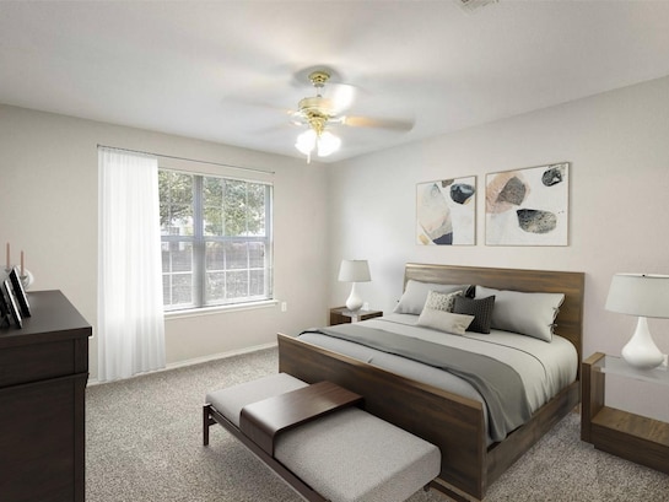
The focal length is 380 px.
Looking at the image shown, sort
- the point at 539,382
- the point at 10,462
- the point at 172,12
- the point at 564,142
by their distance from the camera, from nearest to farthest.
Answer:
1. the point at 10,462
2. the point at 172,12
3. the point at 539,382
4. the point at 564,142

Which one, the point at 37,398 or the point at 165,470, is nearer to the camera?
the point at 37,398

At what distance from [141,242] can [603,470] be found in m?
4.12

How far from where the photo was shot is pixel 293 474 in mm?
1846

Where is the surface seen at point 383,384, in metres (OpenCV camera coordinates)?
(0.30, 0.82, 2.34)

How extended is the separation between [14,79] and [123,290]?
76.7 inches

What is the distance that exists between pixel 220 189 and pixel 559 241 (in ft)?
11.7

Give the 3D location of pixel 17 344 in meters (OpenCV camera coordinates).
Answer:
(-1.00, 0.29, 1.17)

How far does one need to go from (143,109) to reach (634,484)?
436 cm

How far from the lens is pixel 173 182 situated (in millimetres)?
4182

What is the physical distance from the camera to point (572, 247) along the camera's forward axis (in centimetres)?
324

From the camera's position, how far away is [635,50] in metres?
2.38

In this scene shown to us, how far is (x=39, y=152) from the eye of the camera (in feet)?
10.8

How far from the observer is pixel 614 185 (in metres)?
3.02

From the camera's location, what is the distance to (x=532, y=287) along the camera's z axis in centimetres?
344

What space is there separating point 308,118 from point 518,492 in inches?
103

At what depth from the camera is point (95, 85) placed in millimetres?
2772

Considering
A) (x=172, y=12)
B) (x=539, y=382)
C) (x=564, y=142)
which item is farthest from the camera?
(x=564, y=142)

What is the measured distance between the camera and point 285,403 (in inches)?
88.2

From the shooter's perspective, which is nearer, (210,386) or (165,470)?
(165,470)

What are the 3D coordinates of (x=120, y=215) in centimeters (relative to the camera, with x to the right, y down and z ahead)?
(-212, -35, 372)

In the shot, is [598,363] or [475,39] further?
[598,363]

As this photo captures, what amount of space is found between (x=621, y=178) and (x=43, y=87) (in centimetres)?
444
